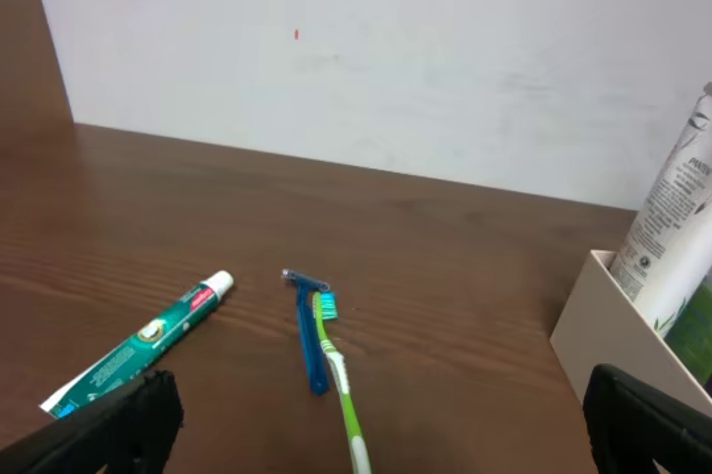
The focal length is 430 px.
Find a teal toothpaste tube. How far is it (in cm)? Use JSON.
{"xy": [133, 356], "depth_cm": 28.3}
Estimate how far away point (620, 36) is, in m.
0.488
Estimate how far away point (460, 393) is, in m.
0.303
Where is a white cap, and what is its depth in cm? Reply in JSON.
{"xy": [220, 281], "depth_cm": 34.7}
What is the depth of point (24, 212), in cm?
44.0
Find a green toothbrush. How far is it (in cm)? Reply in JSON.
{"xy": [323, 298], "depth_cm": 35.8}
